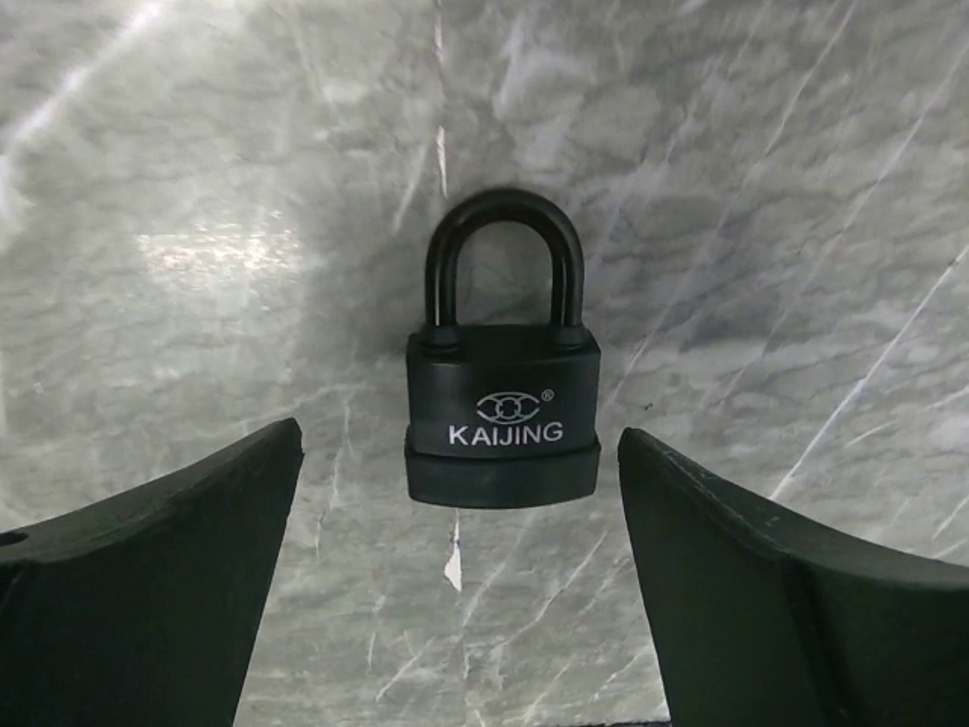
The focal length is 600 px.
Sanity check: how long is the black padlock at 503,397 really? The object referred to as the black padlock at 503,397 is roughly 0.088m long.
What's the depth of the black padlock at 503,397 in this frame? From the lens, the black padlock at 503,397 is about 0.158m away.
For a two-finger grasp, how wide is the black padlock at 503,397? Width-wise, the black padlock at 503,397 comes in at 0.052m.
